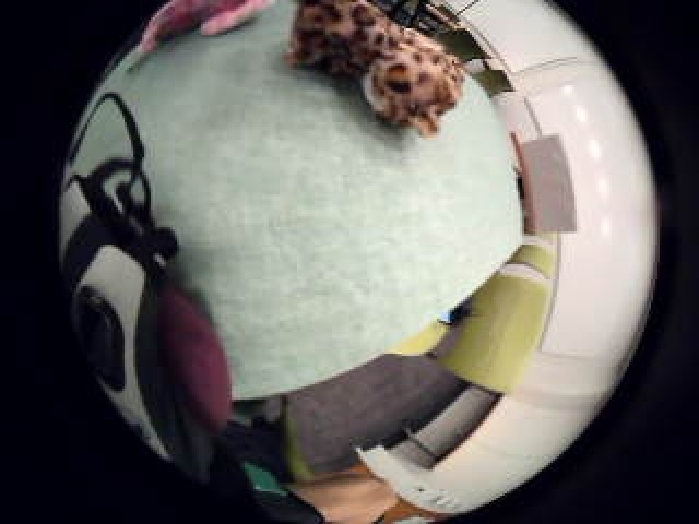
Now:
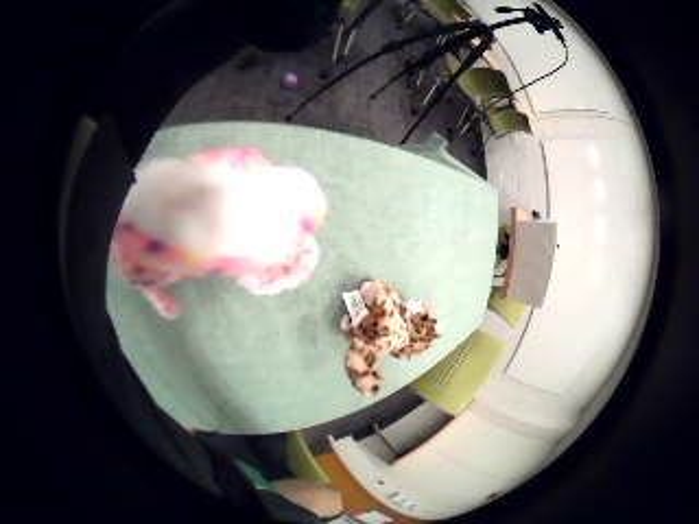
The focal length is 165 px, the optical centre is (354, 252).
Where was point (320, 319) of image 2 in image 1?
[279, 31]
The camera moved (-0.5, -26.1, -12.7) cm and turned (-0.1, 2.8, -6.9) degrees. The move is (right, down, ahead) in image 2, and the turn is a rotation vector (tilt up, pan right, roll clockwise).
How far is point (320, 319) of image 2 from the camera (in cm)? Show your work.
Match in image 1: (279, 31)
Lens distortion: too large to triangulate
Estimated depth ≈ 16.9 cm
